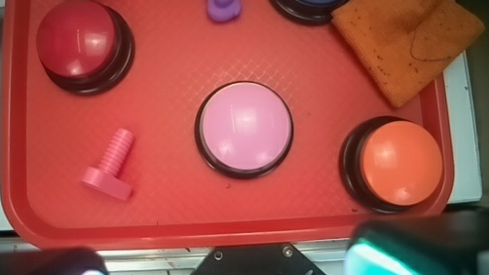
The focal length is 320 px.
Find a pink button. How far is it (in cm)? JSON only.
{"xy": [243, 128], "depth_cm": 25.5}
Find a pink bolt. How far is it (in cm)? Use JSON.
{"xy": [111, 164], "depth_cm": 26.5}
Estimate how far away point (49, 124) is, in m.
0.286
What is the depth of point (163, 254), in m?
0.278
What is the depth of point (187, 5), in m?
0.300
